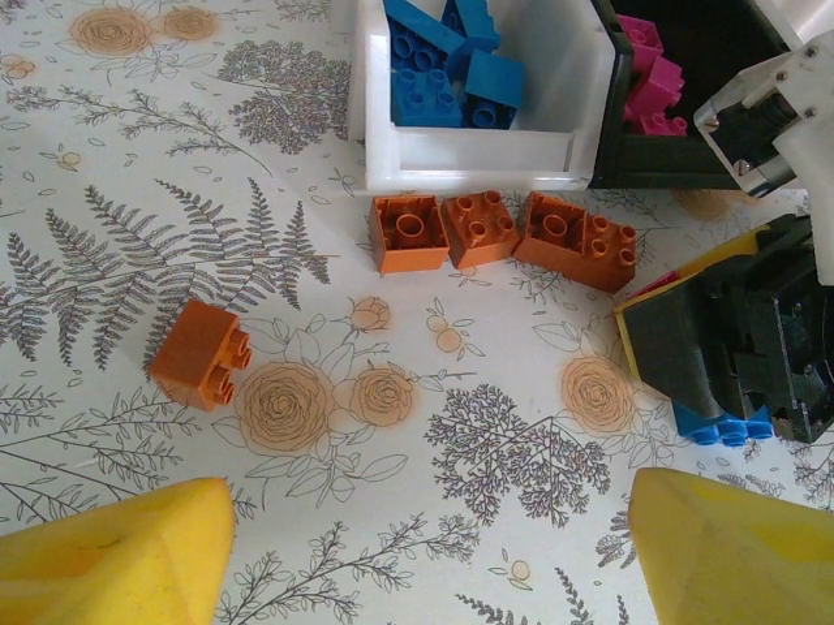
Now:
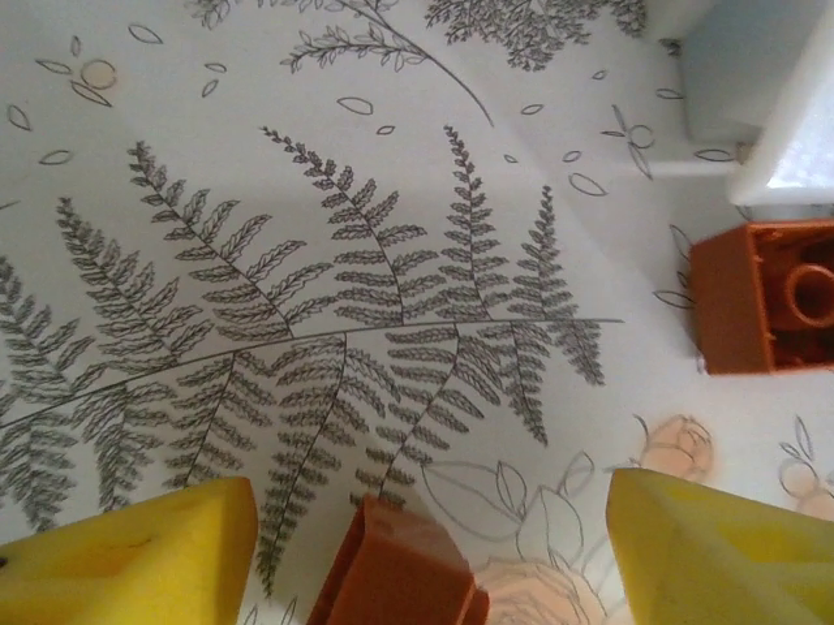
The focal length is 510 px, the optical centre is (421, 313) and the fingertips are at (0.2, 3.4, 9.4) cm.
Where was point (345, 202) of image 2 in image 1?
[196, 209]
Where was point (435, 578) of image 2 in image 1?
[214, 323]
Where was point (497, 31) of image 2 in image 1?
[275, 139]
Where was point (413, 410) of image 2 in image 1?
[229, 296]
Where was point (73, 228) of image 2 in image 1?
[53, 221]
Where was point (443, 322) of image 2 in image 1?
[245, 258]
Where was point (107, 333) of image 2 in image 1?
[68, 265]
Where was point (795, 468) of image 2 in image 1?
[435, 319]
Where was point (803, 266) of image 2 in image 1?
[402, 215]
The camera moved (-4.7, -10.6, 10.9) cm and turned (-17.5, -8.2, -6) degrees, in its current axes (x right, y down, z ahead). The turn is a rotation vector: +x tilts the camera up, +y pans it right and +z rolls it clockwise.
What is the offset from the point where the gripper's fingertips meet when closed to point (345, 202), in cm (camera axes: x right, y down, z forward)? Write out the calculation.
Match in image 1: (196, 209)
Lens distortion: small
Corrected for the turn = (196, 209) rotated by (17.5, 8.2, 6) degrees = (278, 19)
Disparity in y = 19 - 202 = -183 px
Pixels from centre = 19 - 313 = -294 px
Depth = (focal length * move down - pixels from centre * move ahead) / disparity = (510 * (-10.6) - (-294) * 10.9) / (-183) = (-5406 - (-3204.6)) / (-183) = -2201.4 / (-183) = 12.0 cm
Right of the camera = (x - centre x) * depth / focal length = (345 - 421) * 12.0 / 510 = -1.8 cm
Down from the camera = (y - centre y) * depth / focal length = (202 - 313) * 12.0 / 510 = -2.6 cm
From the fingertips = (right, down, depth) - fingertips = (-1.8, -2.6, 12.0) - (0.2, 3.4, 9.4) = (-2.0, -6.0, 2.6) cm
Between the fingers? no
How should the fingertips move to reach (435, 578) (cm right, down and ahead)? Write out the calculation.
Match in image 1: (214, 323)
Lens distortion: small
Corrected for the turn = (214, 323) rotated by (17.5, 8.2, 6) degrees = (296, 148)
Disparity in y = 148 - 578 = -430 px
Pixels from centre = 148 - 313 = -165 px
Depth = (focal length * move down - pixels from centre * move ahead) / disparity = (510 * (-10.6) - (-165) * 10.9) / (-430) = (-5406 - (-1798.5)) / (-430) = -3607.5 / (-430) = 8.4 cm
Right of the camera = (x - centre x) * depth / focal length = (435 - 421) * 8.4 / 510 = 0.2 cm
Down from the camera = (y - centre y) * depth / focal length = (578 - 313) * 8.4 / 510 = 4.4 cm
From the fingertips = (right, down, depth) - fingertips = (0.2, 4.4, 8.4) - (0.2, 3.4, 9.4) = (0.0, 1.0, -1.0) cm
Between the fingers? yes
